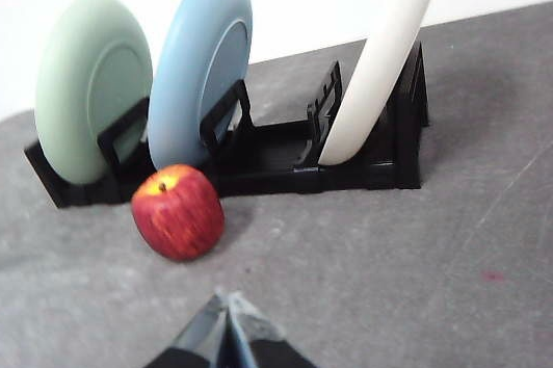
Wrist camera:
- If the image were cropped to keep only x >= width / 2, would the apple be cut out?
Options: no | yes
- yes
- In standard image coordinates, is the x value of the apple greater than half the image width?
Options: yes | no
- no
